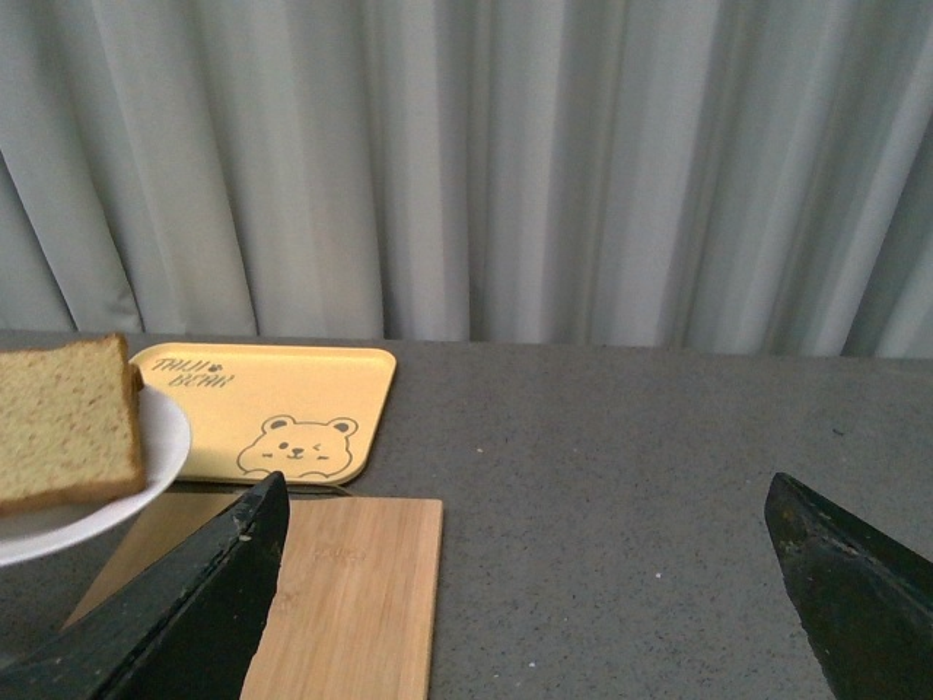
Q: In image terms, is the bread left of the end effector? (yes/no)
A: Yes.
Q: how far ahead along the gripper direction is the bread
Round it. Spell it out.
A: Nine inches.
